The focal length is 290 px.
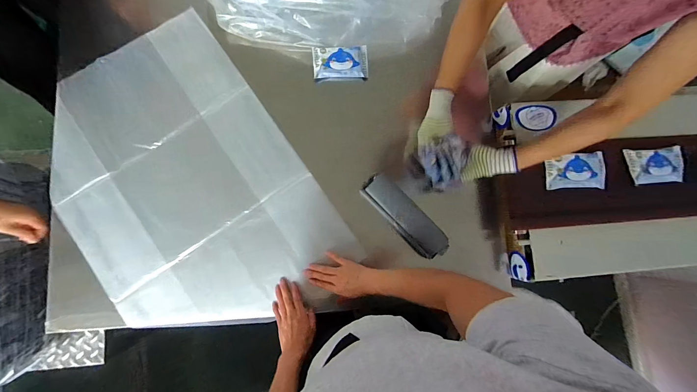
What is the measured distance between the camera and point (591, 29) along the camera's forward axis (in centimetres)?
54.8

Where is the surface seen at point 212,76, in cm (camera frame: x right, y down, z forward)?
(-34.5, -30.2, 74.5)

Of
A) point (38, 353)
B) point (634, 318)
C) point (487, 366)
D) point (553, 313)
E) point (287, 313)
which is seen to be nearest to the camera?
point (487, 366)

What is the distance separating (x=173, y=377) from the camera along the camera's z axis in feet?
4.98

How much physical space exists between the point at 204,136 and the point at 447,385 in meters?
0.72

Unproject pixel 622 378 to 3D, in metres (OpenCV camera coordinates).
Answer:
(0.178, 0.118, 0.190)

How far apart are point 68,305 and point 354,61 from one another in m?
0.90

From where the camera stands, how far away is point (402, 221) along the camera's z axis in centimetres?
71.7

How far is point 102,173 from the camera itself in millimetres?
716

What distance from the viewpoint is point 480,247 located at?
737 mm

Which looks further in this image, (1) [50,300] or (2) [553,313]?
(1) [50,300]

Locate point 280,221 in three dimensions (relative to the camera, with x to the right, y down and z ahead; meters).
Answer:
(-0.167, 0.062, 0.718)

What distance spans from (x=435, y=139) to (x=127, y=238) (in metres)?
0.76

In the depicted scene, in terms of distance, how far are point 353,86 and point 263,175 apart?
1.350 ft

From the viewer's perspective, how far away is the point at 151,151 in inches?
28.63

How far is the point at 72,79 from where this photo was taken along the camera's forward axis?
73.4cm

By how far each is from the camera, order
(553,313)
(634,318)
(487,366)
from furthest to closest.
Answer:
(634,318), (553,313), (487,366)

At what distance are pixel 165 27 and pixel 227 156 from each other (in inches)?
15.17

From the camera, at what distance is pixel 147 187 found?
2.325ft

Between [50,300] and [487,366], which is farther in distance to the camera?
[50,300]

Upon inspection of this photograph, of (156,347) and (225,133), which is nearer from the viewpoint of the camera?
(225,133)

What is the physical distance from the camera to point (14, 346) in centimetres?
74.4

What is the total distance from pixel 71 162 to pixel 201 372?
1356 mm
